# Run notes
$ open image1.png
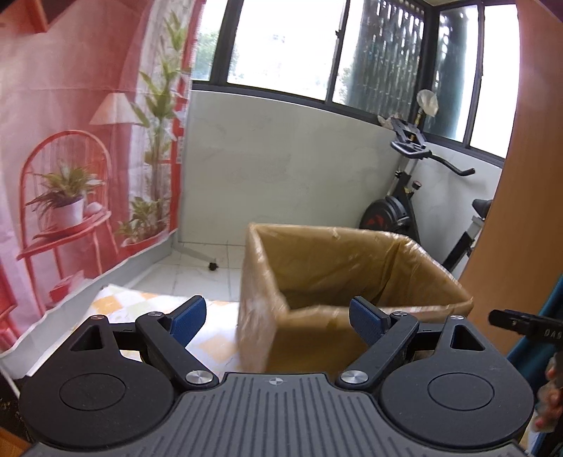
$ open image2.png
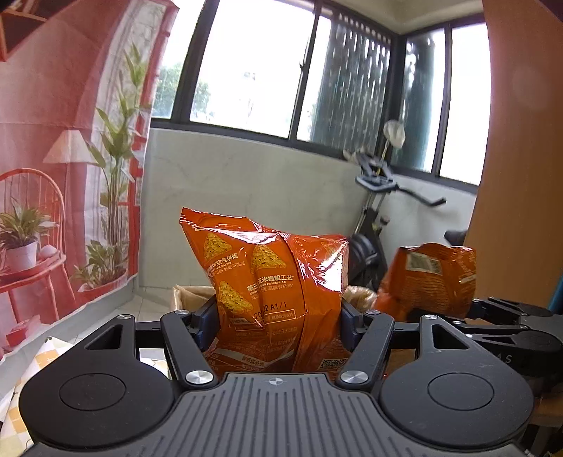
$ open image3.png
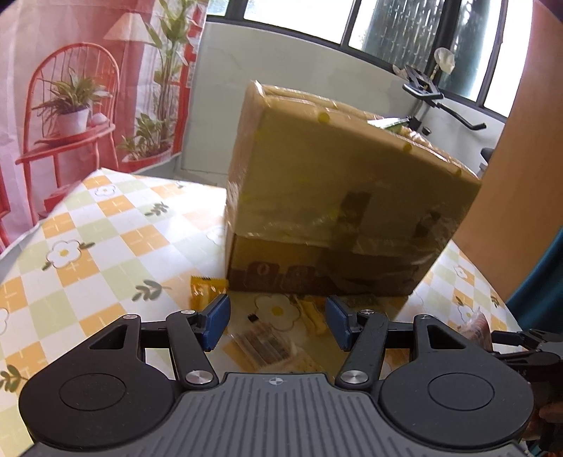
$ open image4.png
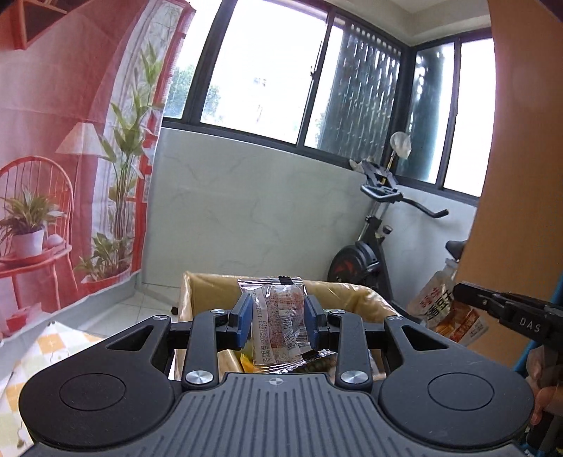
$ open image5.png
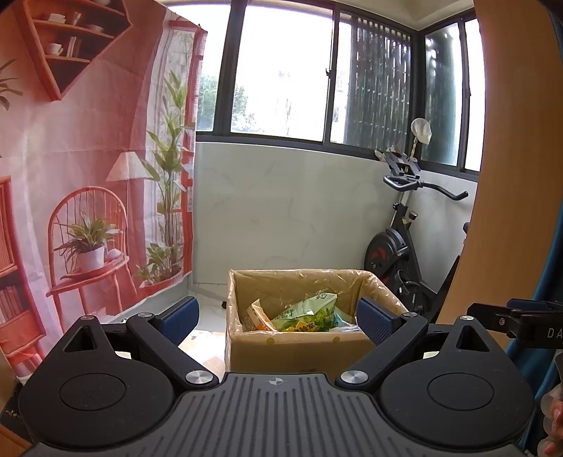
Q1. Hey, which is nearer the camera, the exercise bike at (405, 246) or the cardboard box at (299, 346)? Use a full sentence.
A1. Between the exercise bike at (405, 246) and the cardboard box at (299, 346), the one that comes first in depth is the cardboard box.

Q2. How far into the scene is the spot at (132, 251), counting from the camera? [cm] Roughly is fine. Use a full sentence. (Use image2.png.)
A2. From the look of it, the spot at (132, 251) is 121 centimeters from the camera.

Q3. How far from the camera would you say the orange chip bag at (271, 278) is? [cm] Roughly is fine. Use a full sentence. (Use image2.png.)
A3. The z-distance from the camera to the orange chip bag at (271, 278) is 12 centimeters.

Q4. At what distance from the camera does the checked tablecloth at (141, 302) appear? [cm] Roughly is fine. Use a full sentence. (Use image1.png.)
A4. The range from the camera to the checked tablecloth at (141, 302) is 48 centimeters.

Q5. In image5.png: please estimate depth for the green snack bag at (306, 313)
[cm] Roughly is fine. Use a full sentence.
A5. The depth at the green snack bag at (306, 313) is 43 centimeters.

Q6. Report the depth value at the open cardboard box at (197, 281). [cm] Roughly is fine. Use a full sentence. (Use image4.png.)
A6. The open cardboard box at (197, 281) is at a depth of 33 centimeters.

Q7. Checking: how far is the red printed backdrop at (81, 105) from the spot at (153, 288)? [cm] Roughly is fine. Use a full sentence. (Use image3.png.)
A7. The actual distance between the red printed backdrop at (81, 105) and the spot at (153, 288) is close to 83 centimeters.

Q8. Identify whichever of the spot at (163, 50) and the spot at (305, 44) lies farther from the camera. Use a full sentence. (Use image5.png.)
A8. Measured from the camera, the farther of the spot at (163, 50) and the spot at (305, 44) is the spot at (305, 44).

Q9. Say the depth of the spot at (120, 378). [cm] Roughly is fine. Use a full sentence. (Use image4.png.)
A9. Relative to the camera, the spot at (120, 378) sits at a depth of 5 centimeters.

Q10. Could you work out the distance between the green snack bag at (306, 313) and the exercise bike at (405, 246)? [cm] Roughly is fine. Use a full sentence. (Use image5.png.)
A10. Taking depth into account, the green snack bag at (306, 313) and the exercise bike at (405, 246) are 119 centimeters apart.

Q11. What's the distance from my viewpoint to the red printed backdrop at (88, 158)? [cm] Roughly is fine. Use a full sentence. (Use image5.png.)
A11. The red printed backdrop at (88, 158) is at a depth of 76 centimeters.

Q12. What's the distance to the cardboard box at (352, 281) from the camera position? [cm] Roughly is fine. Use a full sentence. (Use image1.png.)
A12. The depth of the cardboard box at (352, 281) is 45 centimeters.

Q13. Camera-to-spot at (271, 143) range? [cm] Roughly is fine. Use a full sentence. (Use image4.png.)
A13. The distance between the lens and the spot at (271, 143) is 163 centimeters.

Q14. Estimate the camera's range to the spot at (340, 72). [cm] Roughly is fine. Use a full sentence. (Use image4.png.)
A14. Seen from the camera, the spot at (340, 72) lies at a depth of 164 centimeters.

